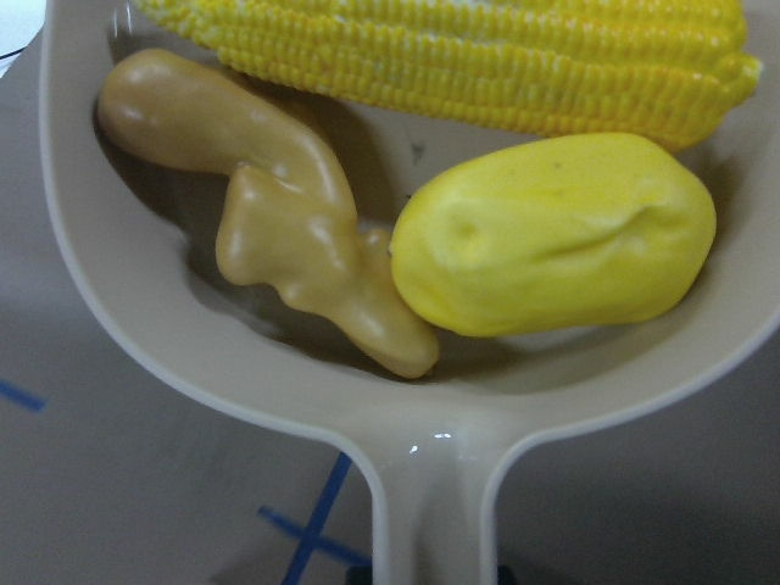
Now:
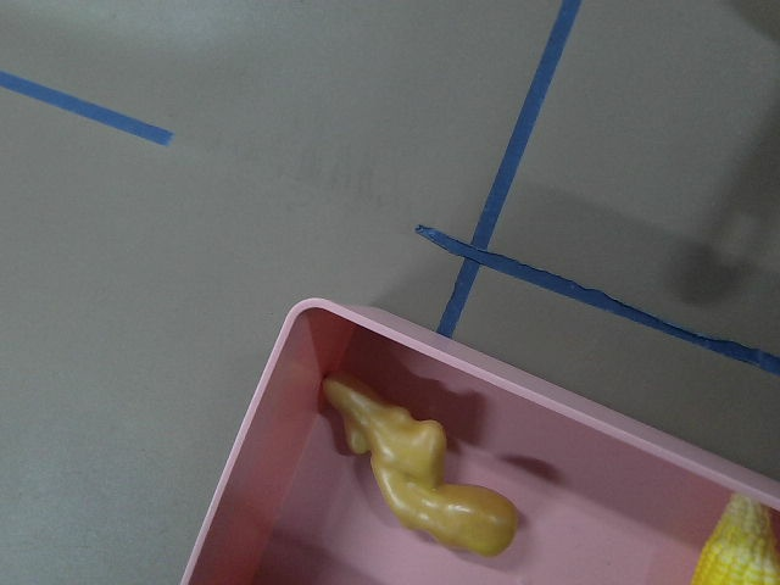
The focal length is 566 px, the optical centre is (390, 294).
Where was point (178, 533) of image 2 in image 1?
out of view
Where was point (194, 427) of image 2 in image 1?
out of view
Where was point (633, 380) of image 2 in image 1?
out of view
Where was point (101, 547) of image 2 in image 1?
out of view
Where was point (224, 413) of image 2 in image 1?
out of view
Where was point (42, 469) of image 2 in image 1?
out of view
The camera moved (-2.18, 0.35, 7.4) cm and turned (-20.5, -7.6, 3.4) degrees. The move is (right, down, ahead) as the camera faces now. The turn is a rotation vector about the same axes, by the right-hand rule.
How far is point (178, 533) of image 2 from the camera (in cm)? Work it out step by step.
In image 1: out of view, so can't triangulate
Depth by eye ~ 36.6 cm
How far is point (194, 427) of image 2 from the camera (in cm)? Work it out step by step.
In image 1: out of view, so can't triangulate
Depth by eye ~ 36.0 cm
